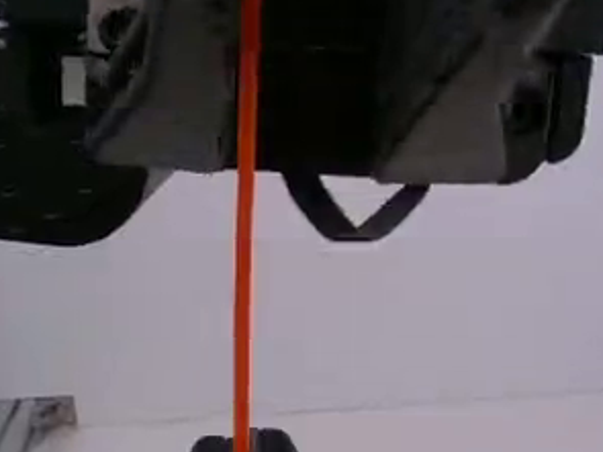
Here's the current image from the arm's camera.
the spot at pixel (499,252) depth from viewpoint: 33.7 in.
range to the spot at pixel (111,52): 5.2 in.
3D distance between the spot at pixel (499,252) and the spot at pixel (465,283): 1.9 in.
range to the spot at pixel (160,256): 32.5 in.
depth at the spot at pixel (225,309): 33.5 in.
